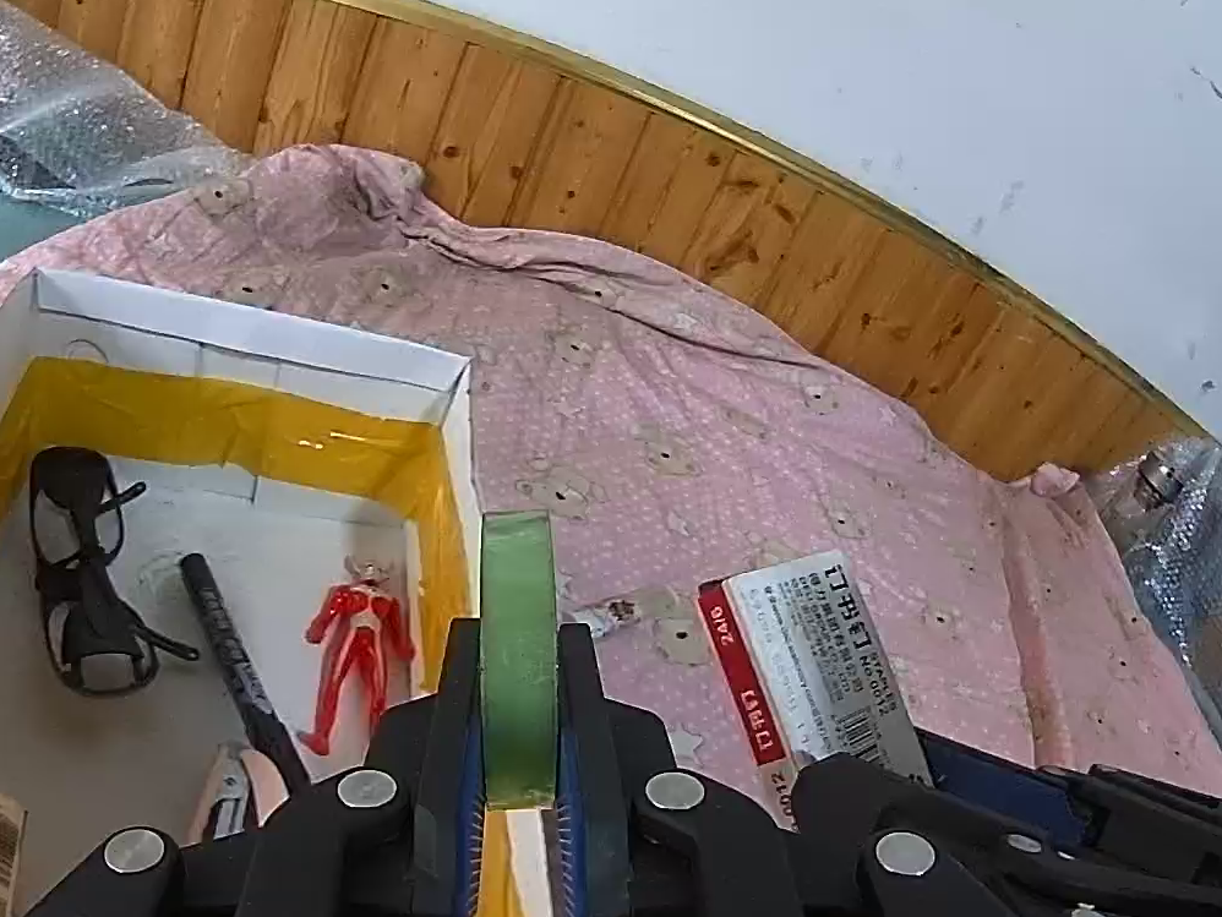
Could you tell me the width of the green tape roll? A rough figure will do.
It's about 10 mm across.
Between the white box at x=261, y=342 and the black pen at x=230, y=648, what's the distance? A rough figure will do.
142 mm or so.
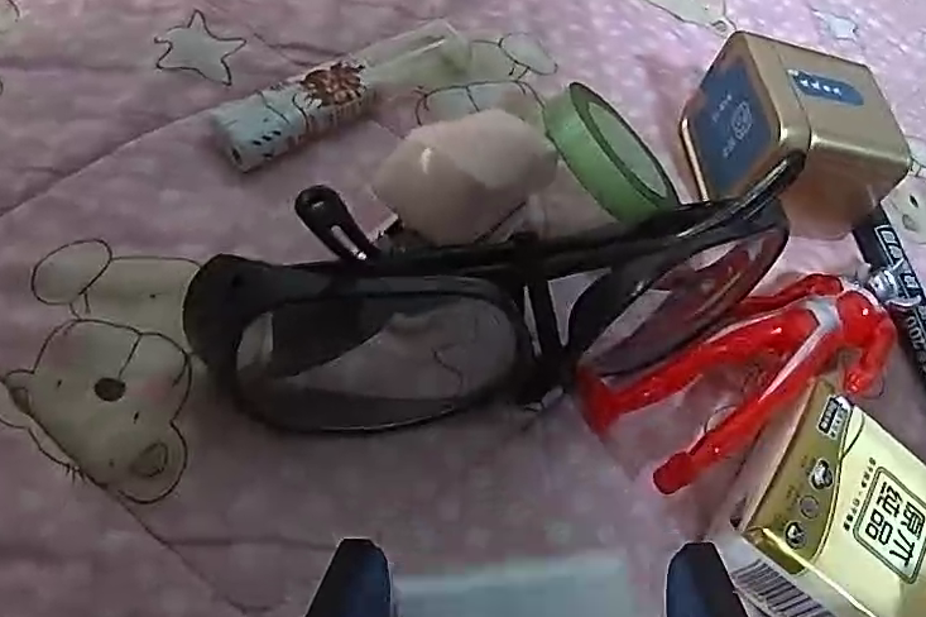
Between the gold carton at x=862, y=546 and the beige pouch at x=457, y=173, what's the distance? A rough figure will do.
124 mm or so.
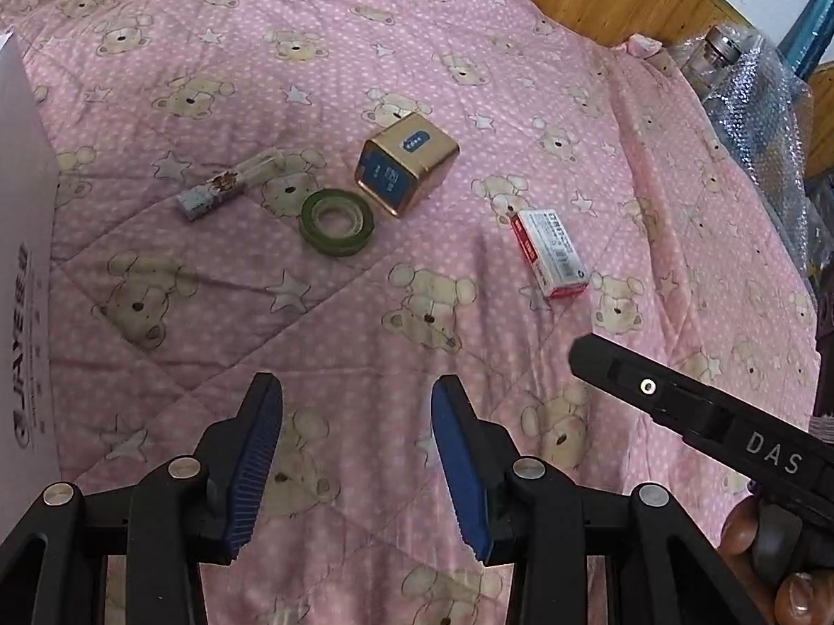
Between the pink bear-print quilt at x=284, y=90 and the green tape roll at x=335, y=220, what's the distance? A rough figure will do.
142 mm or so.
